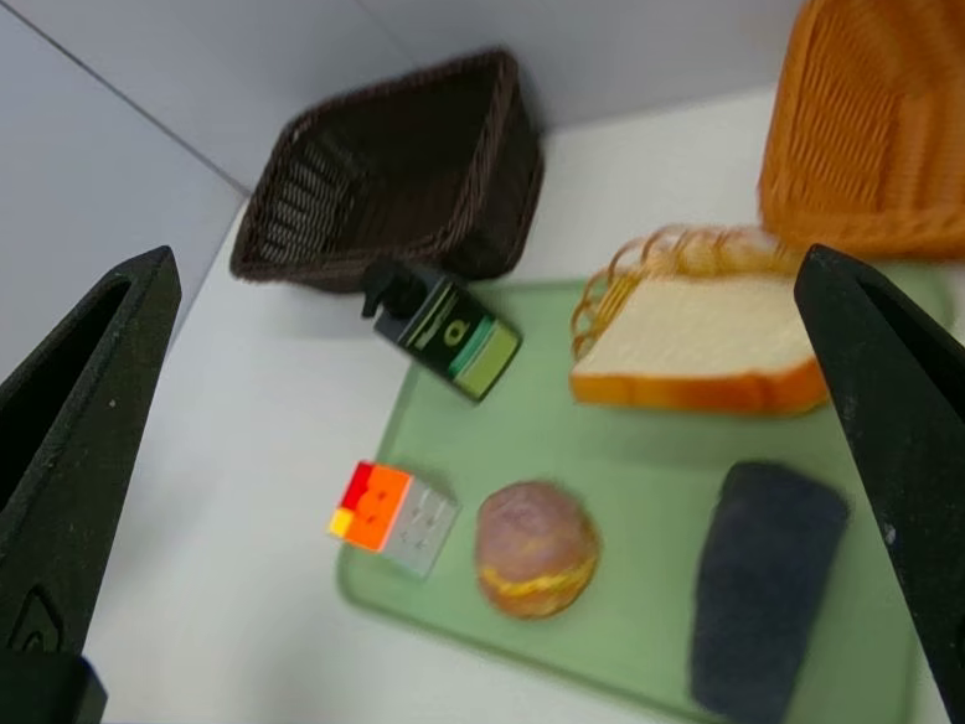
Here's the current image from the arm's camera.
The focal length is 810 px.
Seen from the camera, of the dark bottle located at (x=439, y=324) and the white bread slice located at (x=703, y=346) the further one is the dark bottle.
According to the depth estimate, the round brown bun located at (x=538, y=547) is 44.9 cm from the camera.
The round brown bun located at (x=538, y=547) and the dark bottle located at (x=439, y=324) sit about 16.5 cm from each other.
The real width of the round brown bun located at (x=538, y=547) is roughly 7.1 cm.
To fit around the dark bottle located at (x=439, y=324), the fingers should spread 5.8 cm.
